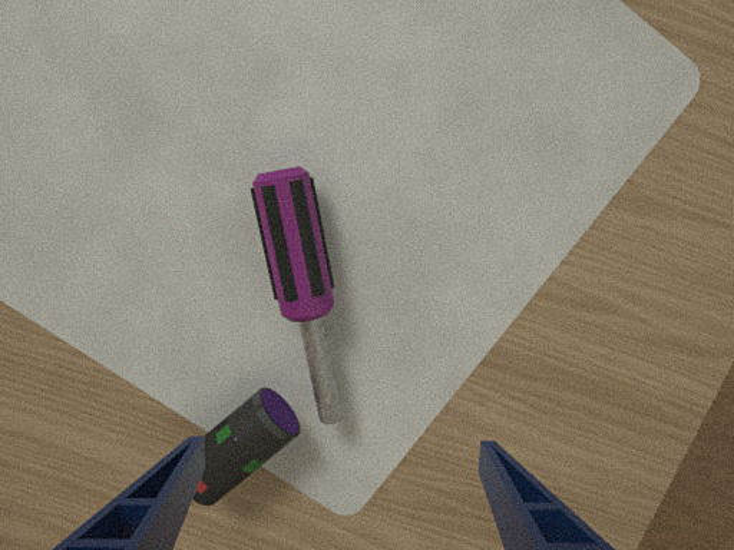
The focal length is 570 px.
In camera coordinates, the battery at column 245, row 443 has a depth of twenty-four centimetres.
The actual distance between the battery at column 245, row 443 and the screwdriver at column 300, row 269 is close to eight centimetres.
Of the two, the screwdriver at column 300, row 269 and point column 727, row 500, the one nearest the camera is the screwdriver at column 300, row 269.
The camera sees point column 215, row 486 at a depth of twenty-four centimetres.
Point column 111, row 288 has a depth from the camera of twenty-five centimetres.
